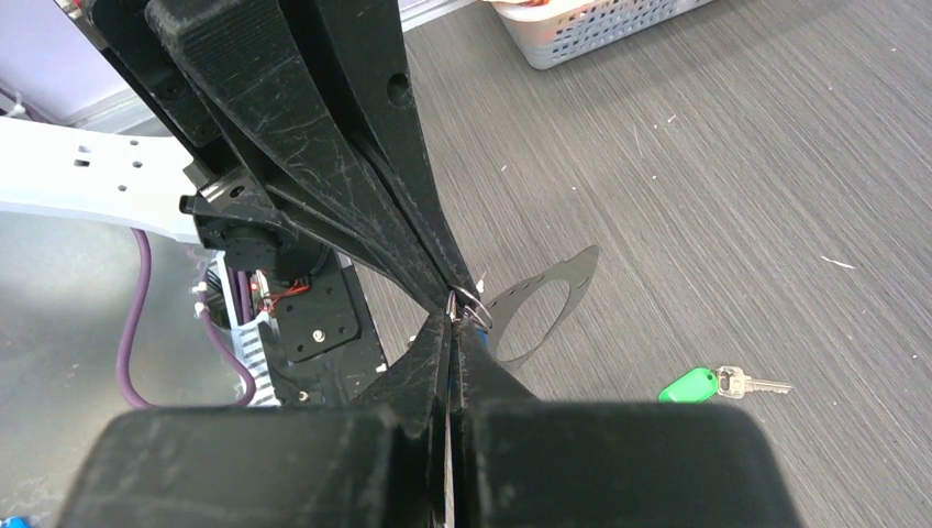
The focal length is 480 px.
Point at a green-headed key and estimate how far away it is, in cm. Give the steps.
Location: (694, 387)
Opposite edges: (669, 385), (717, 385)
Apparent size = 717 - 669 = 48 px
Real size: about 3.5 cm
Distance from the camera = focal length * real size / apparent size = 480 * 3.5 / 48 = 35.0 cm
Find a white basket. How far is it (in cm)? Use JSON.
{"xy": [557, 30], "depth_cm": 43.0}
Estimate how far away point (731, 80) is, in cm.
46.1
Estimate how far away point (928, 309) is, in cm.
36.4
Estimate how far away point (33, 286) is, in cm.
49.3
